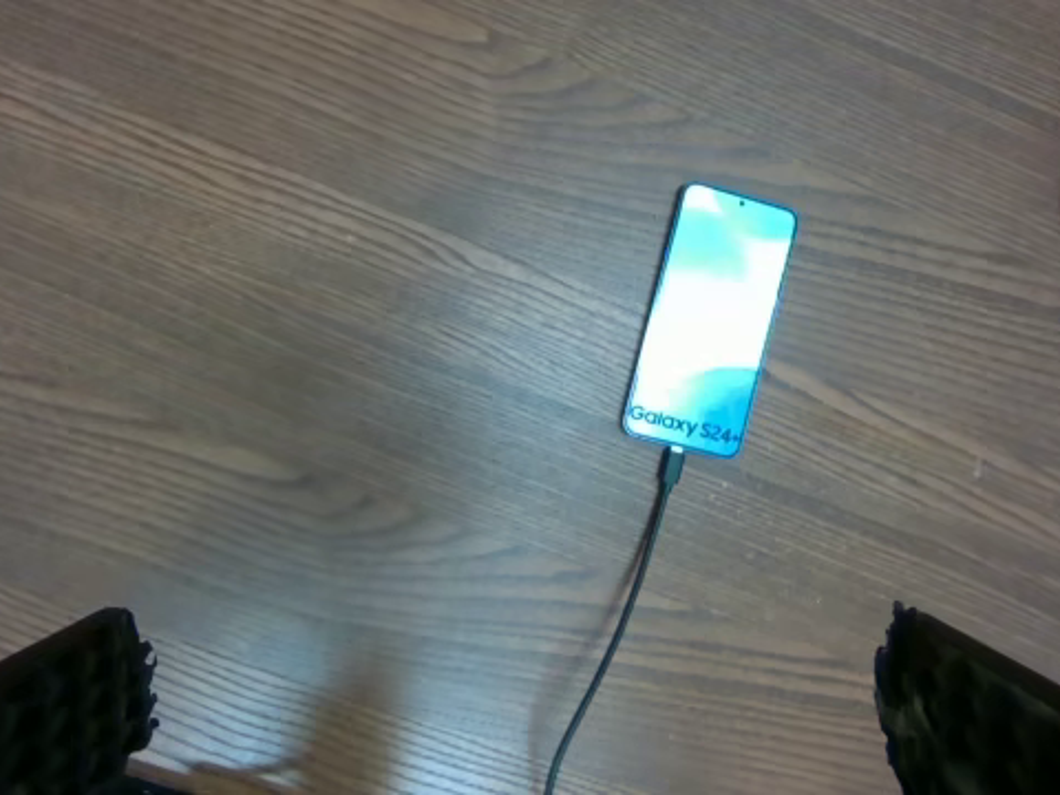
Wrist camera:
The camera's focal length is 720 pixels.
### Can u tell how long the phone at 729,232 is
I make the phone at 729,232 about 15.4 cm.

